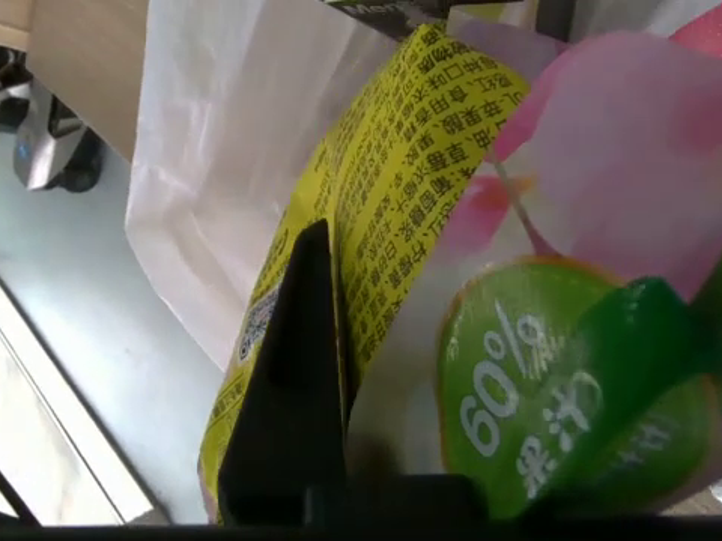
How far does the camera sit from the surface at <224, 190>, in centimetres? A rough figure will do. 24cm
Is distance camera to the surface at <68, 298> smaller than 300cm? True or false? true
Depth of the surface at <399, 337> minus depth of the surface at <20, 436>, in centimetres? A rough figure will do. -169cm
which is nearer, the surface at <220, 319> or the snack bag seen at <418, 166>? the snack bag seen at <418, 166>
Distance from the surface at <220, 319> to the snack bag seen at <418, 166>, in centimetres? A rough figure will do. 15cm
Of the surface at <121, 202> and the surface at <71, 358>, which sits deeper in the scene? the surface at <71, 358>
